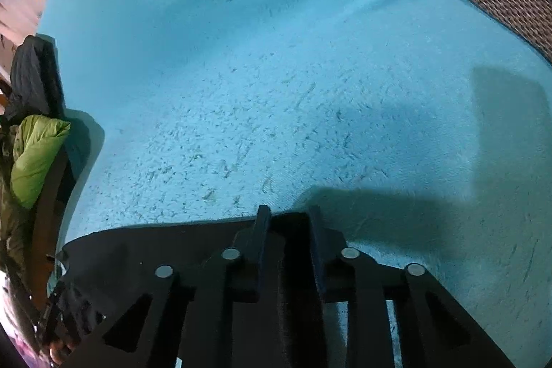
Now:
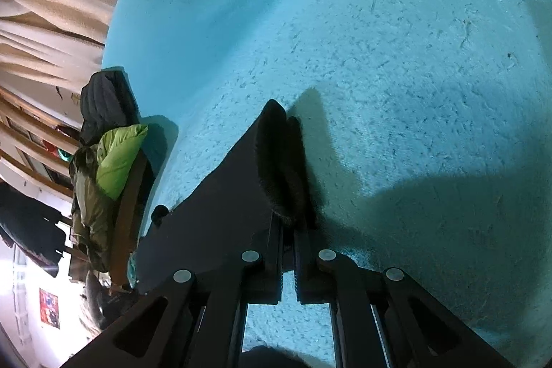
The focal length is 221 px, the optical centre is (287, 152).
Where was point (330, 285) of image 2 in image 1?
on the gripper
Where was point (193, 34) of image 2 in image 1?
[146, 20]
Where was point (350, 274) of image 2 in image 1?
on the gripper
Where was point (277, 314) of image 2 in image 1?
out of view
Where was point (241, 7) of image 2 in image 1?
[229, 1]
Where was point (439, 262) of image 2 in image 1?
on the gripper
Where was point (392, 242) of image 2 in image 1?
on the gripper
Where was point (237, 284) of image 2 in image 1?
on the gripper
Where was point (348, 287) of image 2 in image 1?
on the gripper
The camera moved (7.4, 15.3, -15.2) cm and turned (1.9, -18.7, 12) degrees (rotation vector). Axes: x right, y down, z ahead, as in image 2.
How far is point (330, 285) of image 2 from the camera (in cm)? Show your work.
Match in image 1: it moves with the camera, so can't triangulate
Depth by eye ~ 6.7 cm
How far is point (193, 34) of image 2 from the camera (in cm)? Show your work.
Match in image 1: (146, 20)
Lens distortion: too large to triangulate
Depth by eye ~ 51.8 cm
